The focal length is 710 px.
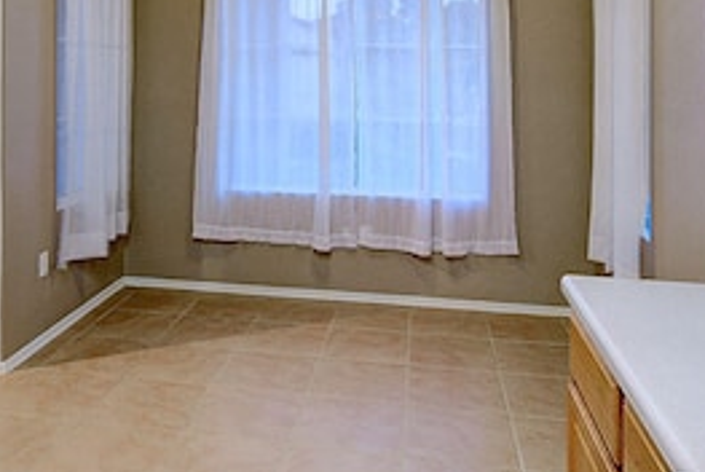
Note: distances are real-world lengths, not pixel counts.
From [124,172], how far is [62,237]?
0.66 meters

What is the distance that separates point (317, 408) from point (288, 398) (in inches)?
6.3

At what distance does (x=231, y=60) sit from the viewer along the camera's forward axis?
4124 mm

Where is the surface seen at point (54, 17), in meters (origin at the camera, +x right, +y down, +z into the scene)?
(-1.54, -1.13, 3.47)

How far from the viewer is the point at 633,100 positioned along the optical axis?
3.14 meters

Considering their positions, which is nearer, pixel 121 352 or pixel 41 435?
pixel 41 435

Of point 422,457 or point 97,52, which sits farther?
point 97,52

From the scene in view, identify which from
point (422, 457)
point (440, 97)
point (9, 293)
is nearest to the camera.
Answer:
point (422, 457)

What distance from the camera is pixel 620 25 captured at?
3227mm

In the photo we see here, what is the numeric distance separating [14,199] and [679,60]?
2981 mm

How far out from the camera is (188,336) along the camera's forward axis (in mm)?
3799

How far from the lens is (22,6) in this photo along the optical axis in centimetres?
319

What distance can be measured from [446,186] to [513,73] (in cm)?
75

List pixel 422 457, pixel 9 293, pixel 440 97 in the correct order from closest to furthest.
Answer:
pixel 422 457 < pixel 9 293 < pixel 440 97

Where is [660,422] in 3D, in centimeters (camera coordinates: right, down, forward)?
(46, 27, 112)

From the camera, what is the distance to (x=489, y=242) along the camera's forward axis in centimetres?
418

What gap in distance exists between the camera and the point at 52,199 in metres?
3.60

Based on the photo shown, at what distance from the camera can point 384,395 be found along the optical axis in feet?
10.6

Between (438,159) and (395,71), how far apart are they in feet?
1.86

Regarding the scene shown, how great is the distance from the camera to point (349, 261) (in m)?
4.41

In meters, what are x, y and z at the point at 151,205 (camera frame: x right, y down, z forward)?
(-1.30, -0.22, 4.49)

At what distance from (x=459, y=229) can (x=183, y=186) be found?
1.74 meters

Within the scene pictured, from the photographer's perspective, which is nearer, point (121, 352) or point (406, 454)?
point (406, 454)
